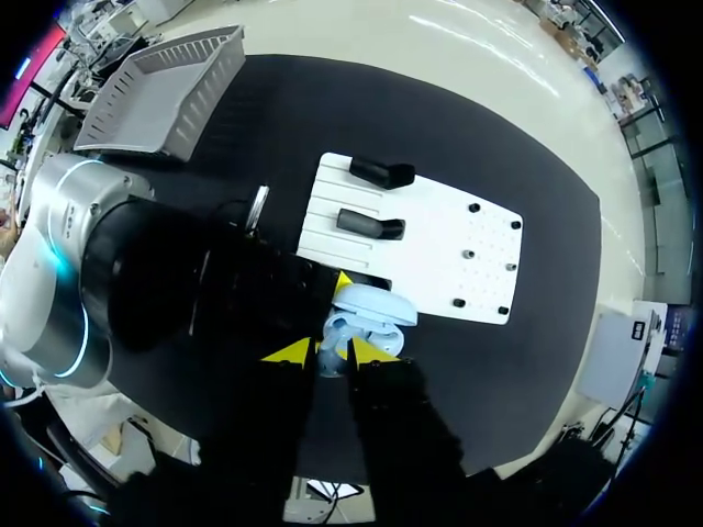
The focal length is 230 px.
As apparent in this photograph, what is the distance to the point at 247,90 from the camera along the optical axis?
26.3 cm

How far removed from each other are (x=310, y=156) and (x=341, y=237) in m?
0.107

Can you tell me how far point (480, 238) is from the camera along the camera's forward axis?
10.15 inches

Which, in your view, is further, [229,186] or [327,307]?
[229,186]

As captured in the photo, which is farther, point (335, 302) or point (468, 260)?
point (468, 260)

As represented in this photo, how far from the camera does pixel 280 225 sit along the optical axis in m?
0.256

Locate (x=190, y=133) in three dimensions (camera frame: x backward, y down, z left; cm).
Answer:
(-23.5, -16.7, 20.1)

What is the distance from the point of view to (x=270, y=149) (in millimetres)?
260

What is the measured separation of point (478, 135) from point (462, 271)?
0.212m

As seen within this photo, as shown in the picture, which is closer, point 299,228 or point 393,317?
point 393,317

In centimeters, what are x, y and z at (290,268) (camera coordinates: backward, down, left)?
(-13.6, 0.7, 2.9)

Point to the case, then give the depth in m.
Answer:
(371, 314), 0.123 m

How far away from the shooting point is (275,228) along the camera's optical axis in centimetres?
25.6

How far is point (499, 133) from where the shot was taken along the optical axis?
10.75 inches

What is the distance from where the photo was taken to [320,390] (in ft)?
0.823

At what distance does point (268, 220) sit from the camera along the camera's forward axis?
25.6 cm

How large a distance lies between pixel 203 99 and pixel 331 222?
254mm

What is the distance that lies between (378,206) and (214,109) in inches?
11.21
